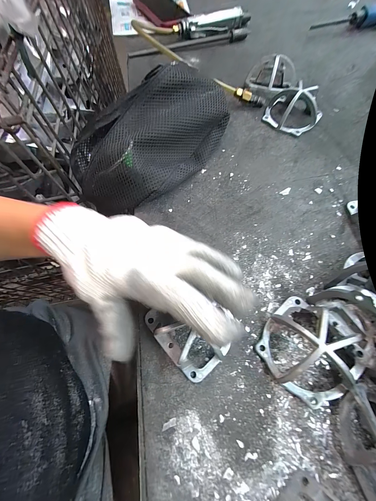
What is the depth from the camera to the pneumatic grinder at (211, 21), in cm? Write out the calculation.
Opposite edges: (175, 30), (250, 15)
Real size parallel to the image plane: about 16.9 cm
Size in the image = sqrt((250 - 175)^2 + (30 - 15)^2) = 76 px
Focal length: about 210 px
Distance from the camera = focal length * real size / size in the image = 210 * 16.9 / 76 = 46.7 cm
